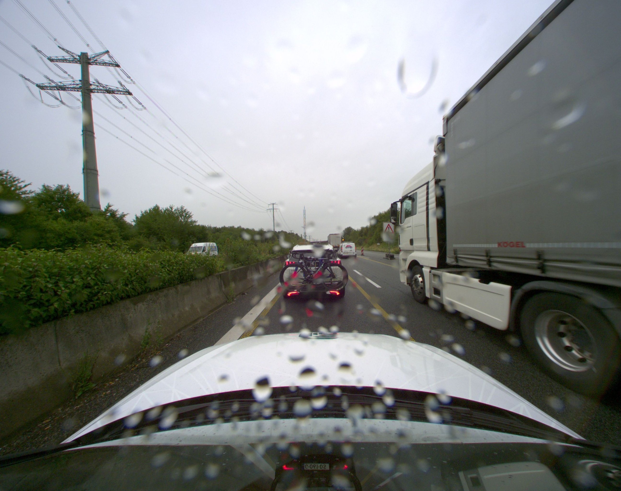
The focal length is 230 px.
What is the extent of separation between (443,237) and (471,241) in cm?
111

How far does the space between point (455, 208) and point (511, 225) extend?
126 cm

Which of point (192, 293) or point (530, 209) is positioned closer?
point (530, 209)

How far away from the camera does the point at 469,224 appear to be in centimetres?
386

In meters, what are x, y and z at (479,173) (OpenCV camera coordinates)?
(2.54, -1.08, 3.60)

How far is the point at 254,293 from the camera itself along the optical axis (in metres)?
7.56

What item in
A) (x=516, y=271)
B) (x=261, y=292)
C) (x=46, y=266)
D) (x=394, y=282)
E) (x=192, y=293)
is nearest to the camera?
(x=46, y=266)

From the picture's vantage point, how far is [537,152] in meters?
2.66

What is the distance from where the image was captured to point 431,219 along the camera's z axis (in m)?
5.23

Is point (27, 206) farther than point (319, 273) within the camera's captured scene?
Yes

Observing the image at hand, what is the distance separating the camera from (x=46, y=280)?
2404 millimetres

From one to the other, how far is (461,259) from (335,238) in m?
47.7

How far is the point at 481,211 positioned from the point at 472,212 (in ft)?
0.59

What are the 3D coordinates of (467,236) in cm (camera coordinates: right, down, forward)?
(257, -13, 392)

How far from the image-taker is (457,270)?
4.79 m

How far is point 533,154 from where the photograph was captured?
269 centimetres

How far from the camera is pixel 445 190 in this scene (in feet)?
16.7

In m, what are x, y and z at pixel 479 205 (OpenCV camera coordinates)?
(2.57, -0.60, 3.62)

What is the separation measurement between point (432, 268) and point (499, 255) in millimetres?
2080

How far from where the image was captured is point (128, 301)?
10.9ft

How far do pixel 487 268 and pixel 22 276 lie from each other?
18.2 ft

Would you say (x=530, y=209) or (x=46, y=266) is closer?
(x=46, y=266)

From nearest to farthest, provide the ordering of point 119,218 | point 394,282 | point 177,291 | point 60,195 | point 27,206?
point 177,291, point 394,282, point 27,206, point 60,195, point 119,218
